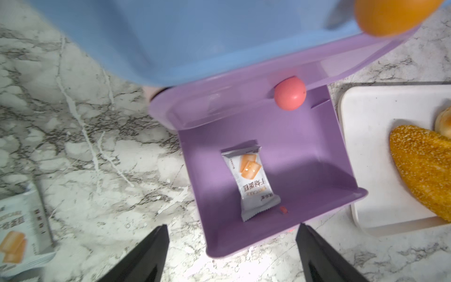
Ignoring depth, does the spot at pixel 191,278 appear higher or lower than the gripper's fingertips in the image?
lower
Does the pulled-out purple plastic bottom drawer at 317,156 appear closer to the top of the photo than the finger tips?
yes
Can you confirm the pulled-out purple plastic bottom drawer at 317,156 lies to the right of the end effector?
yes
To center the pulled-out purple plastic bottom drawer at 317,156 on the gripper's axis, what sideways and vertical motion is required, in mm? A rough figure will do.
right: 133 millimetres and down: 37 millimetres
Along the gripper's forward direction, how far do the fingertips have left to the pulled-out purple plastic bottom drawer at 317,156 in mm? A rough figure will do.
144 millimetres
